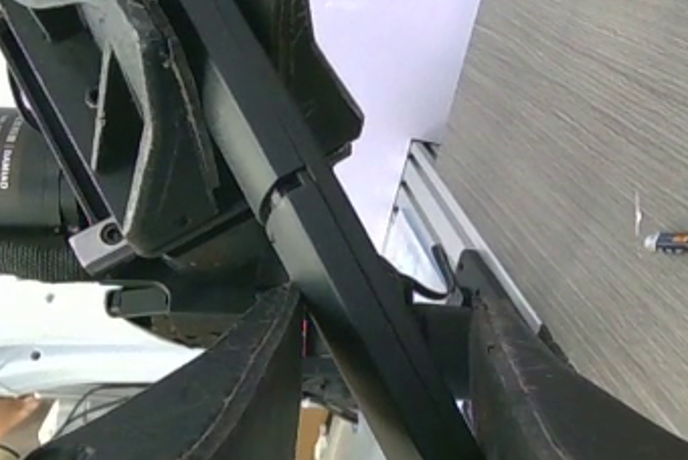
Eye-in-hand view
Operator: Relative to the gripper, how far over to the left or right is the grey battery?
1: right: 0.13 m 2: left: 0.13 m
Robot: 1: right: 0.13 m
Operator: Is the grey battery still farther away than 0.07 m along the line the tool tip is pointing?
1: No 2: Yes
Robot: 2: Yes
